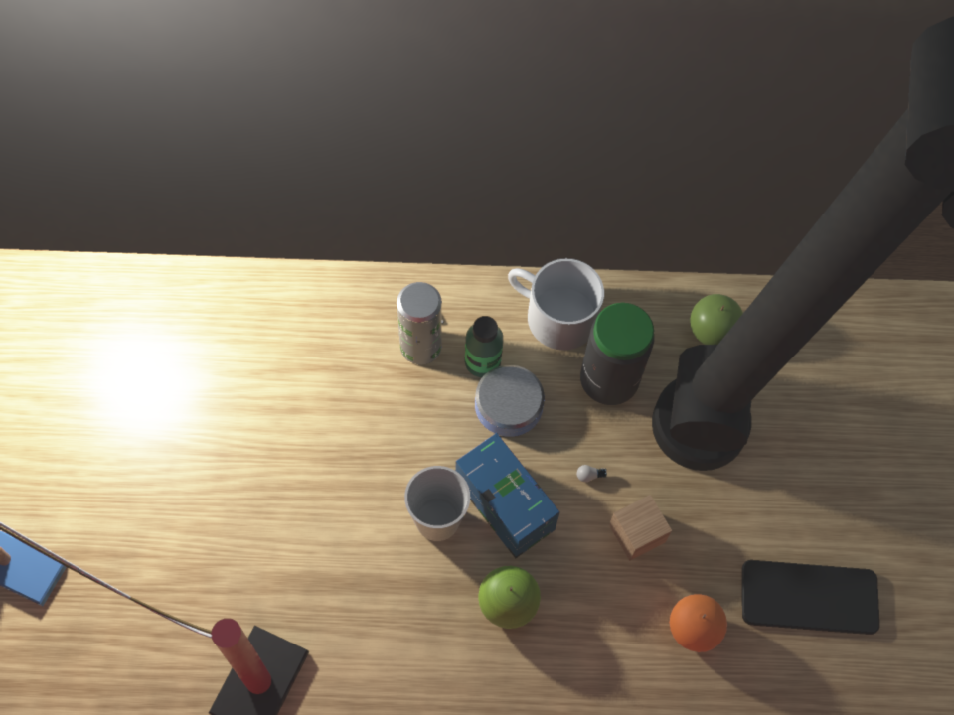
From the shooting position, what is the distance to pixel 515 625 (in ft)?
4.963

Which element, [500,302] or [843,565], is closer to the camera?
[843,565]

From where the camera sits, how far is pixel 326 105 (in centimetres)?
189.8

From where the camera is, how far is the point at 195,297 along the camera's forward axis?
1715 mm

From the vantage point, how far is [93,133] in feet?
6.490

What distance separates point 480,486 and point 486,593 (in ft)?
0.405

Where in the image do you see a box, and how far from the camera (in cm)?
(507, 496), 154.0 cm

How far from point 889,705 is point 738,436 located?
1.157 ft

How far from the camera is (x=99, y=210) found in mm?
2185

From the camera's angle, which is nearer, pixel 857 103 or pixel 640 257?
pixel 857 103

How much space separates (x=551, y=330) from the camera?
5.428 feet

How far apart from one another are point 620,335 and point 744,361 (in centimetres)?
18.3

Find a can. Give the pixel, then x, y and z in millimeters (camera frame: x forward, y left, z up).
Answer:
(419, 323), at (1568, 67, 40)

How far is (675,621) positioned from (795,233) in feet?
2.964

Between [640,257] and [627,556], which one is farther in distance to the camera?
[640,257]

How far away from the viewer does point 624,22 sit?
5.617 ft

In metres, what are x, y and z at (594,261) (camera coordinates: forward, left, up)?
(2.307, -0.204, 0.166)

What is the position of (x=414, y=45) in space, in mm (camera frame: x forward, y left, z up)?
(1766, 82, 415)

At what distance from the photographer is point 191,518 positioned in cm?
159.5
